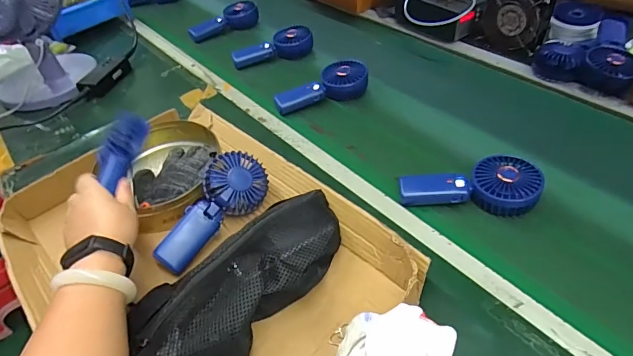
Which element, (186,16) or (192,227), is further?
(186,16)

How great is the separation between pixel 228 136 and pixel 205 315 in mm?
317

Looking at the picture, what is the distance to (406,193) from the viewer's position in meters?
0.567

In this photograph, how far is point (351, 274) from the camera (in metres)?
0.500

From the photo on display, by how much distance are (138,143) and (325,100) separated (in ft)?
1.113

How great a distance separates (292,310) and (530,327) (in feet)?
0.835

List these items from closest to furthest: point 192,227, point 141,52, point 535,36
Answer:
point 192,227 → point 535,36 → point 141,52

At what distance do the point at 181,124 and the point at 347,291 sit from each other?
388 millimetres

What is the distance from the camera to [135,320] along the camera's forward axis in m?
0.456

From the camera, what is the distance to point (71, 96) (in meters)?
0.840

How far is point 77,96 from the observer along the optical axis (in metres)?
0.825

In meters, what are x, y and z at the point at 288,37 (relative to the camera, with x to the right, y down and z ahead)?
(-0.061, -0.304, 0.892)

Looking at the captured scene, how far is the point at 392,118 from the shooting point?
28.62 inches

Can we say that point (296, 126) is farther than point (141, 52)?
No

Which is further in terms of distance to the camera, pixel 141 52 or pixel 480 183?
pixel 141 52

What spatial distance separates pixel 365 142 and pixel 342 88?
127 millimetres

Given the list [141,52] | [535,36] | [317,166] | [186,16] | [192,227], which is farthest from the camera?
[186,16]

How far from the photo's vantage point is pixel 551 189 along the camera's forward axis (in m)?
0.612

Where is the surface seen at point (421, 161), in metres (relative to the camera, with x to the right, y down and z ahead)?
(0.167, -0.027, 0.660)

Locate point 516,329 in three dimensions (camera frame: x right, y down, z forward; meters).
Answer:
(0.209, 0.158, 0.431)

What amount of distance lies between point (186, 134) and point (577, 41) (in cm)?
75.5

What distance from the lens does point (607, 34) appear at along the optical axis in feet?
2.458

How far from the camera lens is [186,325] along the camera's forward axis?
0.413m
